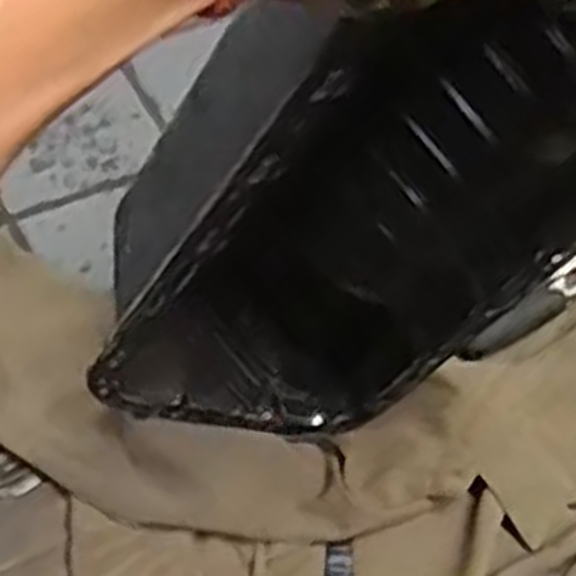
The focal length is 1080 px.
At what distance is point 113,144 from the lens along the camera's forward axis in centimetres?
95.6

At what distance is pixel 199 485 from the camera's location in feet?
2.298

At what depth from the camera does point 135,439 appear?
0.701 m

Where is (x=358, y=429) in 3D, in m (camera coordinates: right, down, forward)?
(0.050, 0.100, 0.753)

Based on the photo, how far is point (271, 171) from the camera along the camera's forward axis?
1.667ft

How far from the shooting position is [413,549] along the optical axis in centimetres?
70.4

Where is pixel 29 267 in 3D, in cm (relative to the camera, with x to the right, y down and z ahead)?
(-19.8, -1.4, 83.6)

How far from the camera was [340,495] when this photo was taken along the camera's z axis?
70.2 centimetres

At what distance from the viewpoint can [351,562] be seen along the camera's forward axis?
69.9cm

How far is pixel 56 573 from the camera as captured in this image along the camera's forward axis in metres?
0.673

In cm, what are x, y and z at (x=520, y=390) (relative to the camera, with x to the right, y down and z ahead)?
(16.6, 7.3, 76.2)

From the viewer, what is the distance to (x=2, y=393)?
2.533 ft
